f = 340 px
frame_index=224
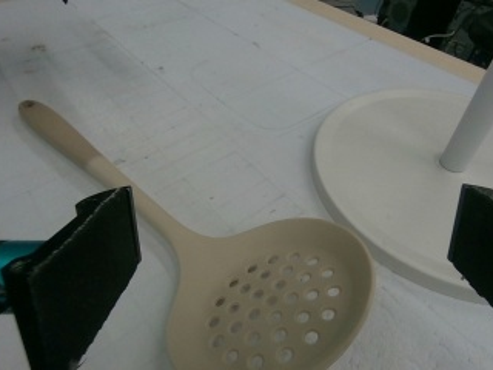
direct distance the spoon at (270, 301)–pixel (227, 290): 2.5 centimetres
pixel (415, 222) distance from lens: 20.9 centimetres
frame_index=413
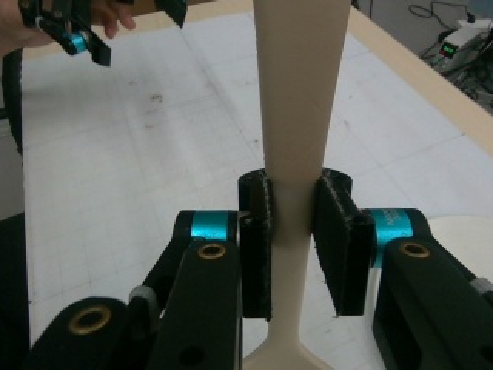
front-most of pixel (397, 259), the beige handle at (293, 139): pixel (397, 259)
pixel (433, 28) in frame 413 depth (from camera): 175.2 centimetres
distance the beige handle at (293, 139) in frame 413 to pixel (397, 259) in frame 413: 3.8 centimetres
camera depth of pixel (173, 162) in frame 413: 38.6 centimetres
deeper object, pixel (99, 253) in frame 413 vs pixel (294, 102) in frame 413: pixel (99, 253) in frame 413
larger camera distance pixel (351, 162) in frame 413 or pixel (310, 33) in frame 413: pixel (351, 162) in frame 413
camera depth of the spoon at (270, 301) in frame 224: 16.2 centimetres
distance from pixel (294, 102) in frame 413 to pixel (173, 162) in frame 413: 32.0 centimetres
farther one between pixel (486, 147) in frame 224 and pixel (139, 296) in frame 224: pixel (486, 147) in frame 224
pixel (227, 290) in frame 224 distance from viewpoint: 17.4 centimetres
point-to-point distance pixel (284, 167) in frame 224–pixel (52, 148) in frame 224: 18.6 centimetres
